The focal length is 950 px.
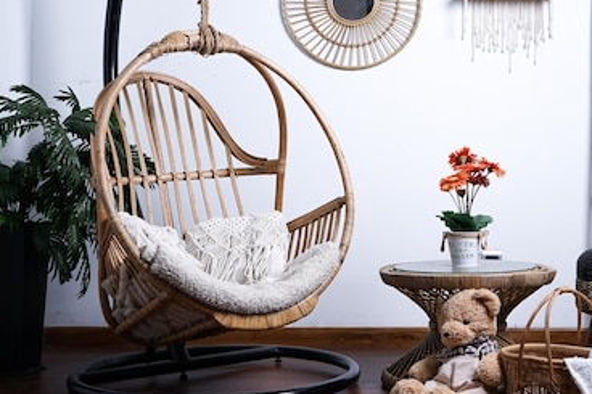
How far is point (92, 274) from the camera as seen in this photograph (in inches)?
176

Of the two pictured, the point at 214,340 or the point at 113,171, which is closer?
the point at 113,171

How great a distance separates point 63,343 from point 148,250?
5.68ft

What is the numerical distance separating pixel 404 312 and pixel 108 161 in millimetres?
1512

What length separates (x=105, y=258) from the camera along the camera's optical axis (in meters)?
3.13

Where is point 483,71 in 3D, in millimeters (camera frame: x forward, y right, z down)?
(4327, 866, -580)

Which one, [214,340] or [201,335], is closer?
[201,335]

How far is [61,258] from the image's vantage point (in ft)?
12.0

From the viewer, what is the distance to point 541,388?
2793 millimetres

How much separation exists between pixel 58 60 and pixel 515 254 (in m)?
2.29

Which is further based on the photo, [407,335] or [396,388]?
[407,335]

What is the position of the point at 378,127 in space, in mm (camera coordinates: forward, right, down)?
(4352, 382, -319)

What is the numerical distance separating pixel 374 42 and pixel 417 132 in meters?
0.46

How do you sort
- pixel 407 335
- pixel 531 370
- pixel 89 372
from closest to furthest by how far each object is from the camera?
pixel 531 370, pixel 89 372, pixel 407 335

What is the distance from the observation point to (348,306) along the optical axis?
4.35m

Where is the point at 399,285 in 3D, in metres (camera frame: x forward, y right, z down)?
(3.25, 0.36, 0.30)

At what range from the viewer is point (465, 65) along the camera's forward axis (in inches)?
171

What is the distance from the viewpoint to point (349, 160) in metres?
4.37

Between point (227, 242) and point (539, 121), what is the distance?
1665 millimetres

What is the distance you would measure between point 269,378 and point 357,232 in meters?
0.99

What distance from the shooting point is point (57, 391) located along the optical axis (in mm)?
3418

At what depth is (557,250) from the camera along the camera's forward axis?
4270 mm

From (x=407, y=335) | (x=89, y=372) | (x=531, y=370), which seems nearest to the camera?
(x=531, y=370)
